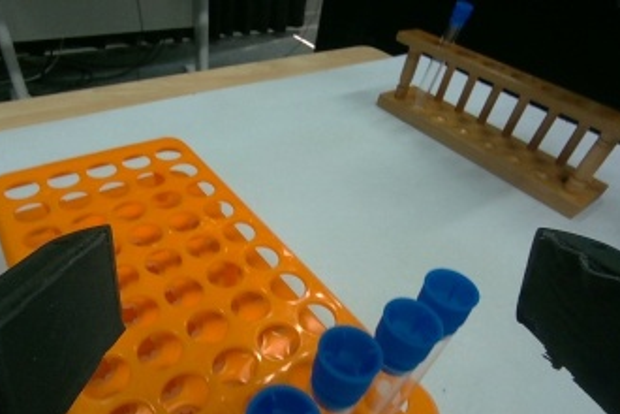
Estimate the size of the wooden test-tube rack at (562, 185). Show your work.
Real size ≈ 21.6 cm
Edge pixels: (398, 83), (598, 165)
Size in pixels = √((598 - 398)² + (165 - 83)²) = 216 px
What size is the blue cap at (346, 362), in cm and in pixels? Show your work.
Real size ≈ 2.1 cm
Edge pixels: (332, 408), (358, 328)
Size in pixels = √((358 - 332)² + (408 - 328)²) = 84 px
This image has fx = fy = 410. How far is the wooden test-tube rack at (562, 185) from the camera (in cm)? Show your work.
Depth = focal length × real size / size in pixels = 410 × 21.6 / 216 = 41.0 cm
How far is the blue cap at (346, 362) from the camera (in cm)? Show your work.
Depth = focal length × real size / size in pixels = 410 × 2.1 / 84 = 10.2 cm
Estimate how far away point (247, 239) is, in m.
0.238
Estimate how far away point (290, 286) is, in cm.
20.5
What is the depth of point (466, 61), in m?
0.391
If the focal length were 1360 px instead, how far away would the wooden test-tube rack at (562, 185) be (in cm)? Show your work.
Depth = focal length × real size / size in pixels = 1360 × 21.6 / 216 = 136.0 cm
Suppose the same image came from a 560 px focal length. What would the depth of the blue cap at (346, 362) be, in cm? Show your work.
Depth = focal length × real size / size in pixels = 560 × 2.1 / 84 = 14.0 cm
